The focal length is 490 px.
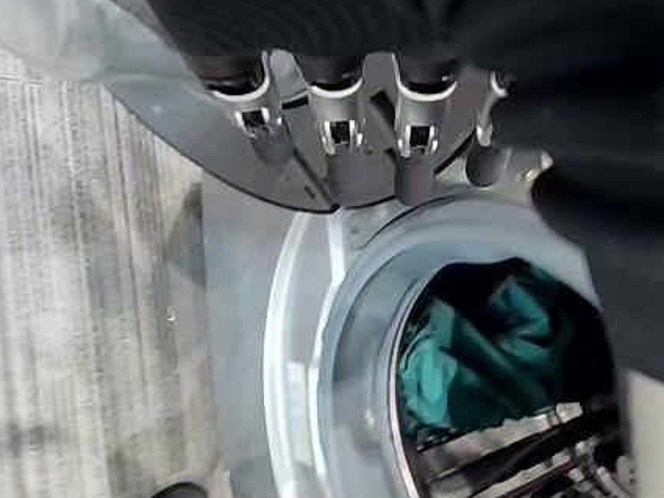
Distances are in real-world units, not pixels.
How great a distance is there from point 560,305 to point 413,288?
231 mm

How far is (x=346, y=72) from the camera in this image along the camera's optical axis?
0.422 ft

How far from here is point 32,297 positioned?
584 mm

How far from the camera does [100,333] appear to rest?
608 mm

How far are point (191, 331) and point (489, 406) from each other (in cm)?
38.0

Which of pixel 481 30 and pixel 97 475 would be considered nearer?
pixel 481 30

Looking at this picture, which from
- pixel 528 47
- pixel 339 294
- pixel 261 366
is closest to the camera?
pixel 528 47

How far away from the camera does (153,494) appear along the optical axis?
2.020ft

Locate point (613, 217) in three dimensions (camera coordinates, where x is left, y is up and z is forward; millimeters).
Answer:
(-37, 4, 60)

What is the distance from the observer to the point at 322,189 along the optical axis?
32.6cm

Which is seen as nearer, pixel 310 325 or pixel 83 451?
pixel 310 325

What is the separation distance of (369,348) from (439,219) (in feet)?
0.555

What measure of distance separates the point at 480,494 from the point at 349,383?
0.741ft

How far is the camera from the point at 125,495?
603 millimetres

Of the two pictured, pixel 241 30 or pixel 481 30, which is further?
pixel 241 30

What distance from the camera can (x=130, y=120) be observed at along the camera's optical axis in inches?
25.52

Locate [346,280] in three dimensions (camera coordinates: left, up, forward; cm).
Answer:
(-1.2, -2.5, 37.9)

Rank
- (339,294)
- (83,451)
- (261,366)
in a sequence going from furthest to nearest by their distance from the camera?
(83,451)
(261,366)
(339,294)

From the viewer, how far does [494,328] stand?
1.672ft

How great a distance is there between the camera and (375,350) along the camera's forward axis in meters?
0.414

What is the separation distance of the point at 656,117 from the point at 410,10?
0.037 meters

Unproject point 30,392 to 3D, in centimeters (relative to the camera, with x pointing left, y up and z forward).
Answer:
(32.6, -15.8, 57.5)

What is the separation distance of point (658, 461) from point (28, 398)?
0.642 m
